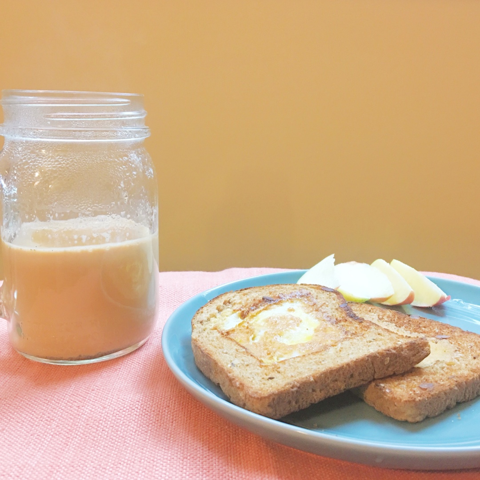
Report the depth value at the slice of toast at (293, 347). I'd say 37 cm.
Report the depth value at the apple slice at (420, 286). I'd say 49 cm.
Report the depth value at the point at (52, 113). I'd say 40 cm.
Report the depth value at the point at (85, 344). I'd say 40 cm.
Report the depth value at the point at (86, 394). I'd say 38 cm.
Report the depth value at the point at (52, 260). I'd say 39 cm.
